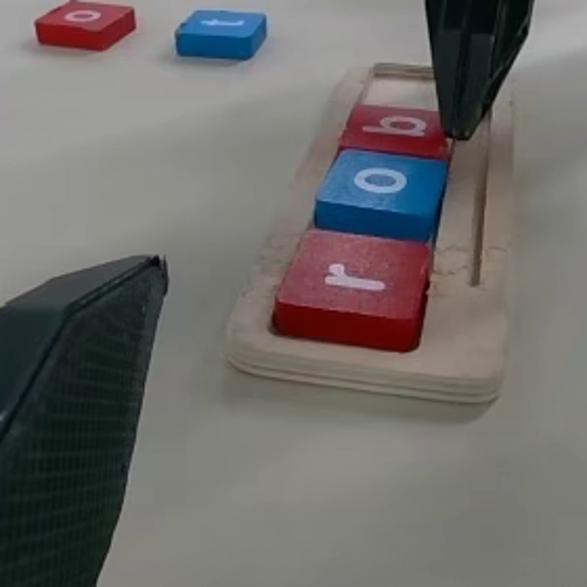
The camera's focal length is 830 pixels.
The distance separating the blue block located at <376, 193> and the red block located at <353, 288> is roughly 0.040m.
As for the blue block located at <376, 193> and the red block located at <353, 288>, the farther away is the blue block.
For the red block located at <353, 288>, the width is 0.030m.
